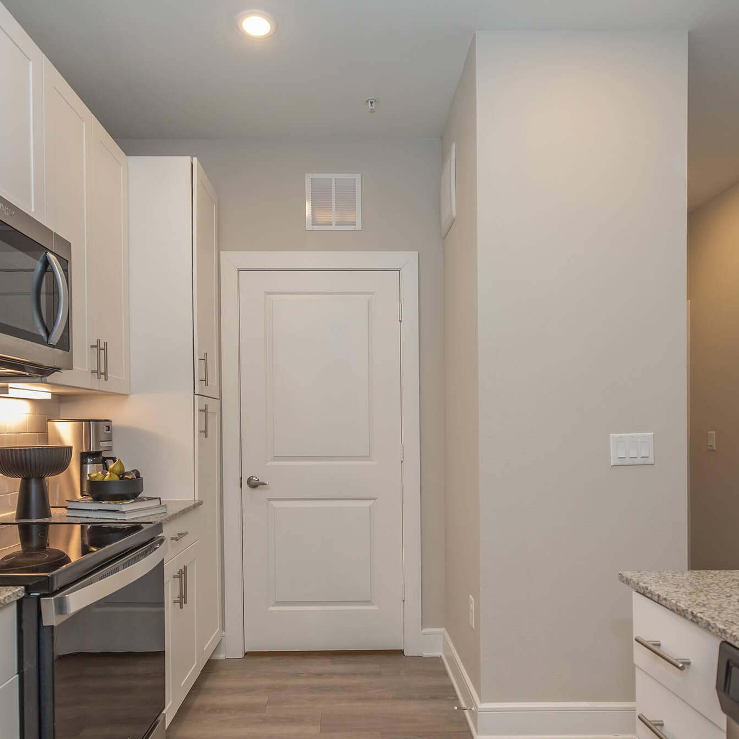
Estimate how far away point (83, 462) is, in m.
2.65
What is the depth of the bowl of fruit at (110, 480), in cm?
239.5
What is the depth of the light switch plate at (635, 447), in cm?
244.5
